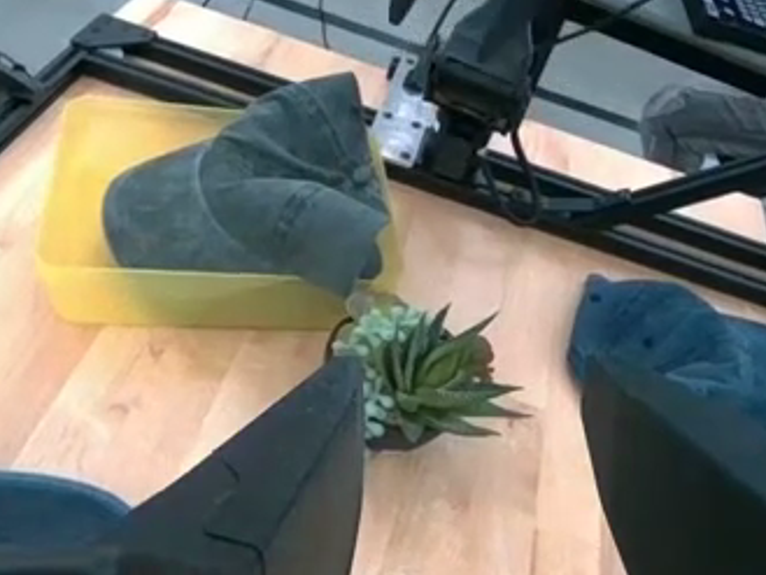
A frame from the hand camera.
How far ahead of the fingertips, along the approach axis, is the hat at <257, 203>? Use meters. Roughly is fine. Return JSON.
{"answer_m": 0.39}
